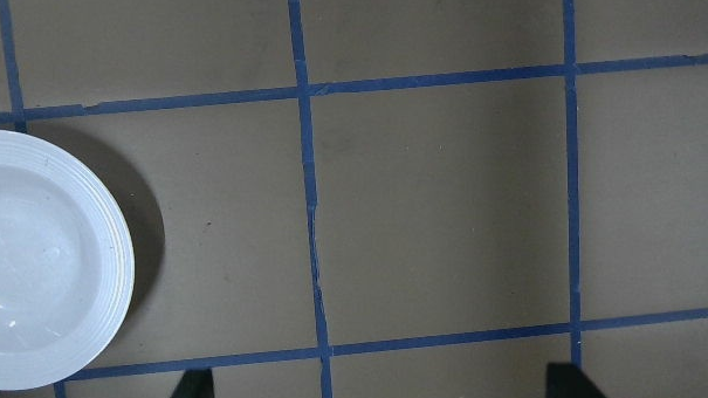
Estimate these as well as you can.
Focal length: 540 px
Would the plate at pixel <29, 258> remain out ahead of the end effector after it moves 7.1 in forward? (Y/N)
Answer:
Y.
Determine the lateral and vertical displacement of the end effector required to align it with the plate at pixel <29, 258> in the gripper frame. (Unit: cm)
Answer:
Left by 28.2 cm, down by 4.4 cm.
